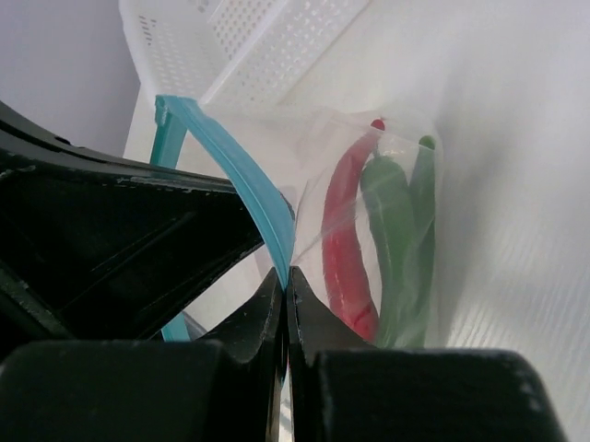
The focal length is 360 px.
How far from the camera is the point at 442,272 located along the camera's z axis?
0.27 metres

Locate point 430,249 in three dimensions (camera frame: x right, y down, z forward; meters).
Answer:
(0.104, 0.019, 0.274)

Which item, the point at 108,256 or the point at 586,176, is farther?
the point at 586,176

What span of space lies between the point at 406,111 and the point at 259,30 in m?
0.13

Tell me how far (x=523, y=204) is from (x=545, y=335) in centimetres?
8.5

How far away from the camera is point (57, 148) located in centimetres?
11.2

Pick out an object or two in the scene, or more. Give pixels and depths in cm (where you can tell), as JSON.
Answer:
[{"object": "strip", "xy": [240, 175], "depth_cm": 12.3}, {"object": "red pepper", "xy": [346, 239]}]

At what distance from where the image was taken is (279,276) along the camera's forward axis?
0.13 meters

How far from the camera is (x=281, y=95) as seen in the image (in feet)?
1.23

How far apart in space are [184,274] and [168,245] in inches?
0.48

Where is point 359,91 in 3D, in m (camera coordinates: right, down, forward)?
(0.059, -0.121, 0.330)

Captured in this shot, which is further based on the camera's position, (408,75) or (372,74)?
(372,74)

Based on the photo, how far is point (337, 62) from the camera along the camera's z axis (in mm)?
347

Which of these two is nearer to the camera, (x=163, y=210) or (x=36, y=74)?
(x=163, y=210)

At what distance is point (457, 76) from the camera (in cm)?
27.5

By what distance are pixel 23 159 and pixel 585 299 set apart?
0.28 m

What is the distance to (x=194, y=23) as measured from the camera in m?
0.47

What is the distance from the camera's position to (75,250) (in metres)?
0.11
